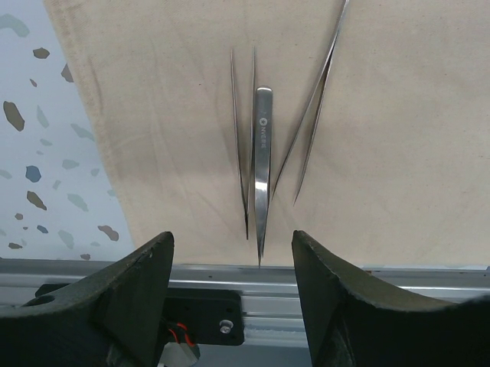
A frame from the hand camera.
Q: how far left-right is the cloth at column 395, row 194 relative to the hand
Give it in inches. Use signs: + is right.
A: 4.2
Q: Could you tell me how far to the left or right the tweezers at column 325, row 66 is from the fingers, in inches? Use signs: + is right.
A: 2.0
